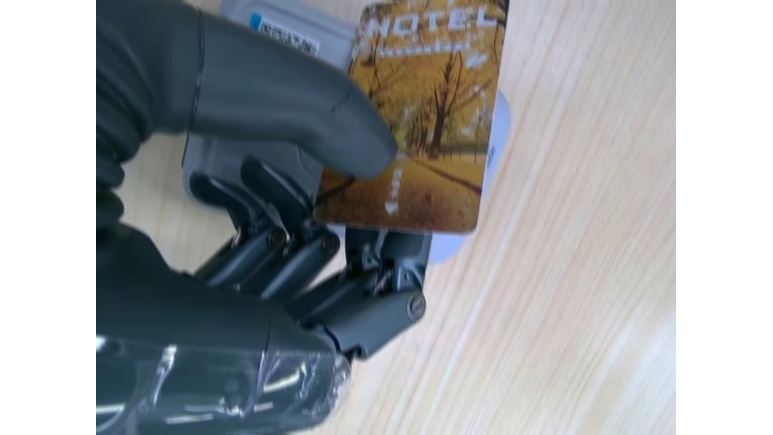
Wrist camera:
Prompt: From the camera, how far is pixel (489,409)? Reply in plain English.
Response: 10 inches.

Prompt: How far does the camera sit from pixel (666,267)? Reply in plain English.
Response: About 10 inches from the camera.

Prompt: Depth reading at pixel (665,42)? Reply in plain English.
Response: 8 inches.

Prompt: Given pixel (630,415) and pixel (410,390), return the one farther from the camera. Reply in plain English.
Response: My answer is pixel (630,415).

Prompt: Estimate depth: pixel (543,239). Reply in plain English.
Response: Somewhere near 9 inches.

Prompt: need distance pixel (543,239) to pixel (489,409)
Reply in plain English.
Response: About 5 inches apart.

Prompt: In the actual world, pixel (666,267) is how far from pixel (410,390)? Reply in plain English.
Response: Close to 7 inches.

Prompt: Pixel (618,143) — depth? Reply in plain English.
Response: Its depth is about 8 inches.

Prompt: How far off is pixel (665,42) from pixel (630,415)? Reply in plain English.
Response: Just about 10 inches.

